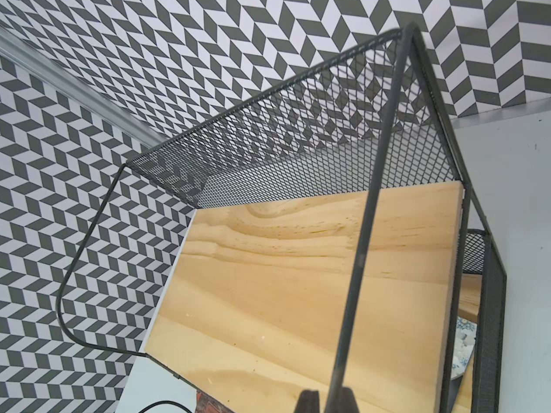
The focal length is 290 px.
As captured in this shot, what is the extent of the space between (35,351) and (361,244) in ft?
2.522

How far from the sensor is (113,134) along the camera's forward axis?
707 millimetres

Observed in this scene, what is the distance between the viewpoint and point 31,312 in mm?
605

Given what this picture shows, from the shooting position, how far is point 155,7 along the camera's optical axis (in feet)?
1.376

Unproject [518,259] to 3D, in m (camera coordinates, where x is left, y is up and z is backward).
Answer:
(-0.240, -0.049, -0.267)

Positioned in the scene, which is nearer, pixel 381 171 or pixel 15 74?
pixel 381 171

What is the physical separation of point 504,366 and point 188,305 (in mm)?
288

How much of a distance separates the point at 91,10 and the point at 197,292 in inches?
17.29

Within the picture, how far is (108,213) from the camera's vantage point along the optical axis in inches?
27.51

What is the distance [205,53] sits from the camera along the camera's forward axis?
0.458 metres

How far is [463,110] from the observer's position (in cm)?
37.6

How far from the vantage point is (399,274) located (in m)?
0.152

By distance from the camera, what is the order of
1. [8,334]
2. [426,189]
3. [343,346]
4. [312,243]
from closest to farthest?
[343,346]
[426,189]
[312,243]
[8,334]

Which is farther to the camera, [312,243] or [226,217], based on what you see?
[226,217]

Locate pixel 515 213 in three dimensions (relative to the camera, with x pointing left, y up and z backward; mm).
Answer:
(-254, -6, -290)

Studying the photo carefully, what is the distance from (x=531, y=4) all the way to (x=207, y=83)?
0.425 metres

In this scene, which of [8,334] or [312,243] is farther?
[8,334]

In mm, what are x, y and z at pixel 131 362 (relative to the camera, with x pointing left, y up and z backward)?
(355, -363, -732)

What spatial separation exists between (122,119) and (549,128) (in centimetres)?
76.2

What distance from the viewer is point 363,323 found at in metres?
0.150

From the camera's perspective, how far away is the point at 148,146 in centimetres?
74.7

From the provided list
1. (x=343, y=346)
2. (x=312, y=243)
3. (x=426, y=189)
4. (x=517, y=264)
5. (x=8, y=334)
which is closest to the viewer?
(x=343, y=346)

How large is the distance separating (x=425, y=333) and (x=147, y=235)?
746 millimetres
